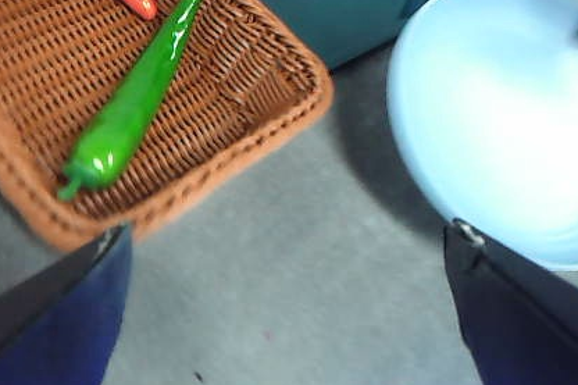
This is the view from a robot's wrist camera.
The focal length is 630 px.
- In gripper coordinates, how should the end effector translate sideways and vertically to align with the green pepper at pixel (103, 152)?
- To line the gripper up with the green pepper at pixel (103, 152) in its own frame, it should move 10.2 centimeters to the left and 6.8 centimeters down.
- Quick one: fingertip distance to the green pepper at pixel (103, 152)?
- approx 23.5 centimeters
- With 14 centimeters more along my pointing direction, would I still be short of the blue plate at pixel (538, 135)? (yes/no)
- Yes.
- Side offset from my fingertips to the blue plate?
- Best guess: 17.4 centimeters to the right.
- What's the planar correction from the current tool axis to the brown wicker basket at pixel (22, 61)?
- Go 17.1 centimeters to the left and 3.8 centimeters down.
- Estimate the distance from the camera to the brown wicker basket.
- I'd estimate 40.3 centimeters.
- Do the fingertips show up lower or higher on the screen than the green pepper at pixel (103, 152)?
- In the image, the fingertips appear lower than the green pepper at pixel (103, 152).
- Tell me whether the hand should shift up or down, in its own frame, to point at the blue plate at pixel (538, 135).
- In gripper coordinates, pointing straight at the blue plate at pixel (538, 135) requires the gripper to move down.
